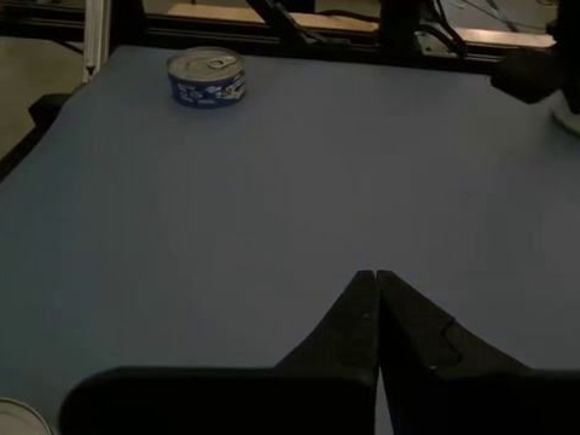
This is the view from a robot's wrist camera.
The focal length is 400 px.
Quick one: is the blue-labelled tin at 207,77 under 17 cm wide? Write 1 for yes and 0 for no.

1

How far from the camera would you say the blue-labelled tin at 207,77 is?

41.6 cm.

